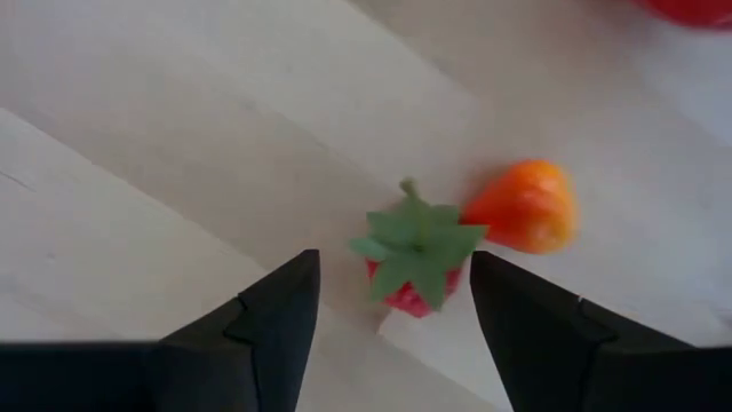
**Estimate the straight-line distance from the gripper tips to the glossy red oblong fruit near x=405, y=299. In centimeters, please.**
around 1.2cm

